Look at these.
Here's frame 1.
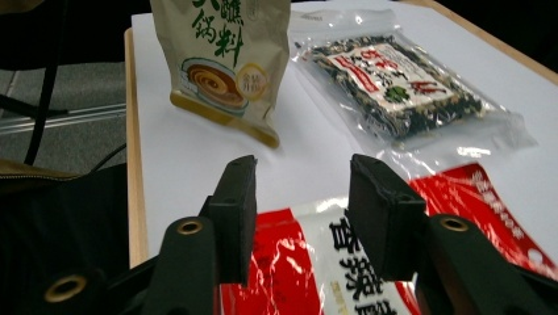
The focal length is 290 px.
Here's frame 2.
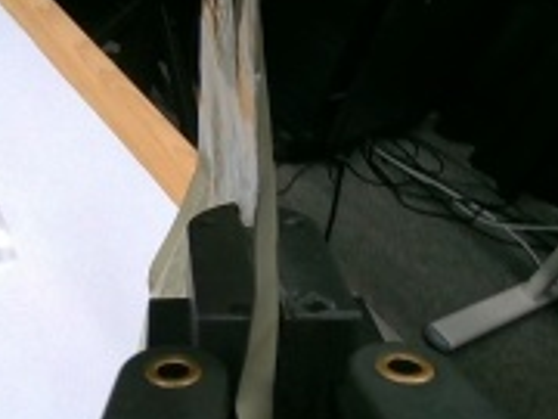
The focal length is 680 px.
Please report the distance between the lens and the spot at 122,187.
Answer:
approximately 45.9 cm
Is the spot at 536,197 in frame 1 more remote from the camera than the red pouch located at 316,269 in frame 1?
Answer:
yes
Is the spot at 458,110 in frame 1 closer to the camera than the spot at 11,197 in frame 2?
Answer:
yes
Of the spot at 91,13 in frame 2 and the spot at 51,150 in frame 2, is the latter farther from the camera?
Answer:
no
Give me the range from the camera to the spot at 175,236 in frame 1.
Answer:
approximately 6.4 cm
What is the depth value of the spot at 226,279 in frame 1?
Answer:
approximately 7.5 cm
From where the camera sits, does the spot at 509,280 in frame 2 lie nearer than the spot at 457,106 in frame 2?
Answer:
yes
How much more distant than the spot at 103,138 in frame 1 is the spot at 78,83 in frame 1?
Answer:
approximately 21.6 cm
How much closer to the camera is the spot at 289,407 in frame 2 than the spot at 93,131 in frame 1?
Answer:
108.0 cm
